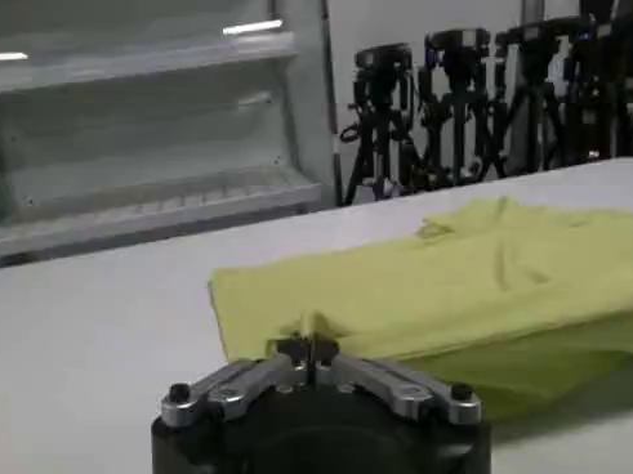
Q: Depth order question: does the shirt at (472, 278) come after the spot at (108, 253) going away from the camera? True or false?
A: false
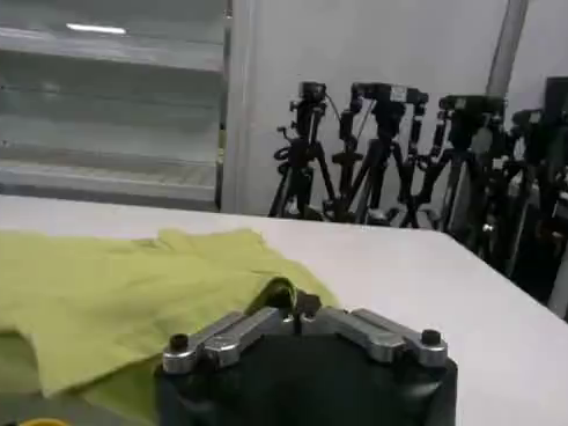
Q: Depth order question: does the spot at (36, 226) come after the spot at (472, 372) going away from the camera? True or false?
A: true
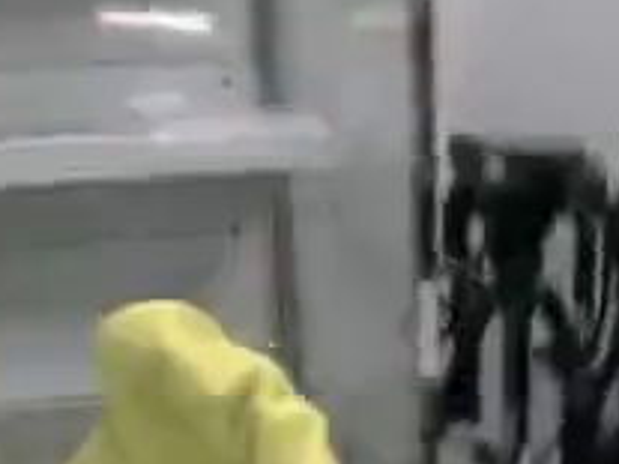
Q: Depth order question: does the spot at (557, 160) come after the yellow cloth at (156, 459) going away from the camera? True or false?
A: true
